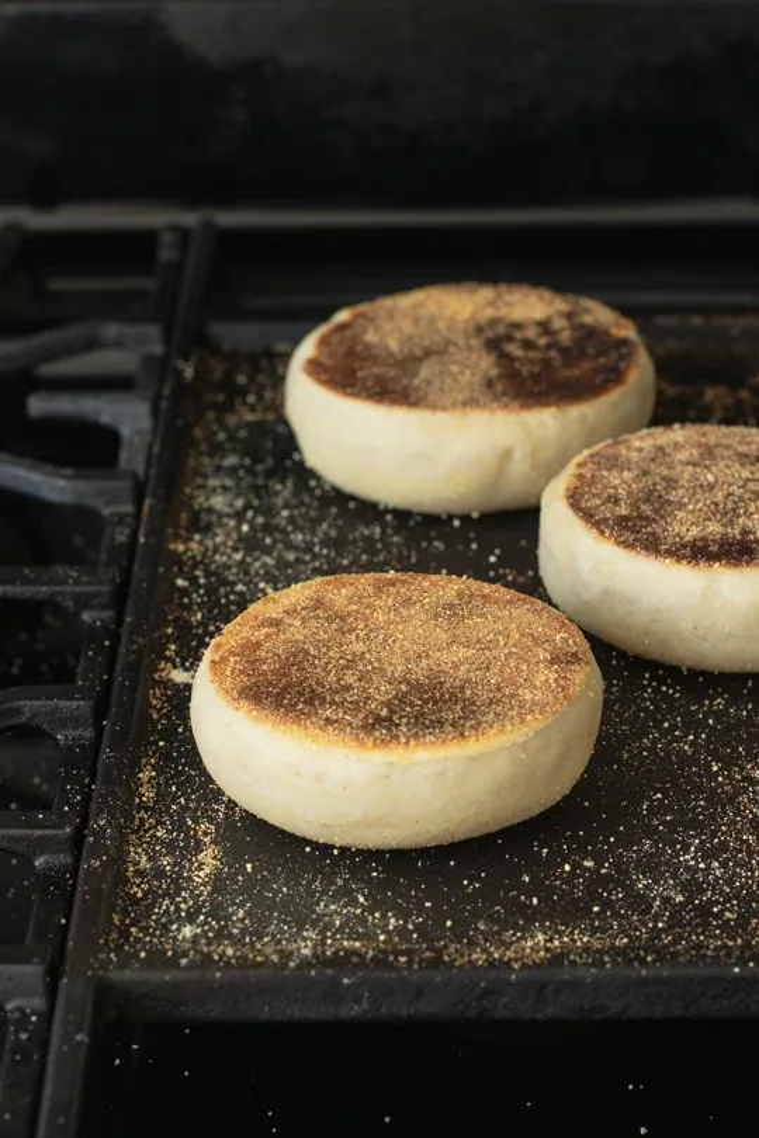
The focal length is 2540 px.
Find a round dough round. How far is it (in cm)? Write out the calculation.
Position in the image: (397, 708)
Edge pixels: (191, 714), (599, 703)
Size in the image = sqrt((599 - 191)^2 + (714 - 703)^2) = 408 px
True size: about 9.5 cm
Depth = focal length * true size / size in the image = 2540 * 9.5 / 408 = 59.1 cm
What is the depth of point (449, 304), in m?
0.784
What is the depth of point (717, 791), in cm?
61.3
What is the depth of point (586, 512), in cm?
66.5
